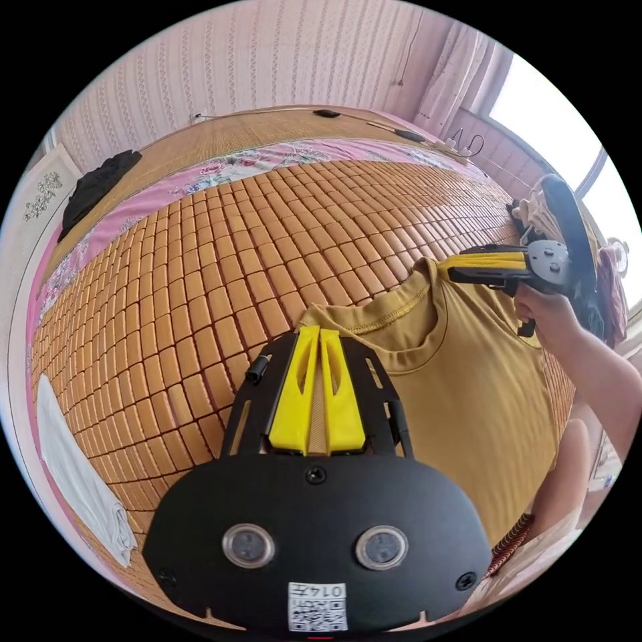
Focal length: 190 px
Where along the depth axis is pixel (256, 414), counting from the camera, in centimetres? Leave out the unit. 6.7
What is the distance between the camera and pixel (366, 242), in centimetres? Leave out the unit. 22.8
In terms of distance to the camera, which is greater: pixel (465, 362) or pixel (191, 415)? pixel (465, 362)
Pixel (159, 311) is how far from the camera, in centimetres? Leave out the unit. 16.2
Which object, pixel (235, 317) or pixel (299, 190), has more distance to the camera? pixel (299, 190)
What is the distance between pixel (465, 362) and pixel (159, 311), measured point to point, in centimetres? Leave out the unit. 35.9
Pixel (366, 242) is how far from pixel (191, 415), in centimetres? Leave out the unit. 27.5
